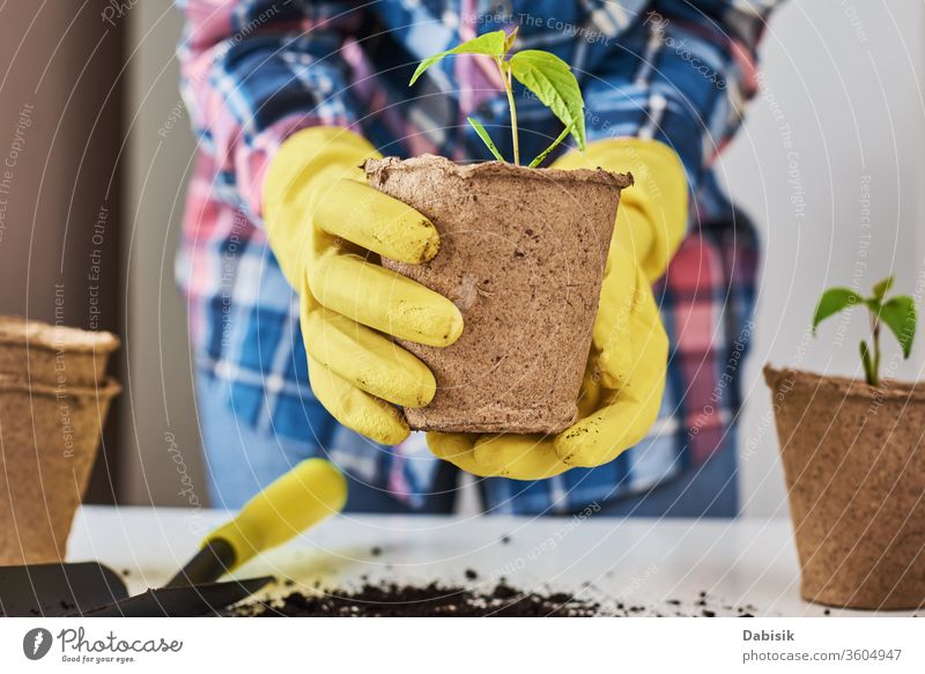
[request] Tell me how far into the scene the small green sprout at (534, 80) sits, measured from the camera. A rough figure will do.
[reply] about 47 centimeters
[request] The small green sprout at (534, 80) — how wide is it in reality? A rough figure will do.
[reply] about 5 centimeters
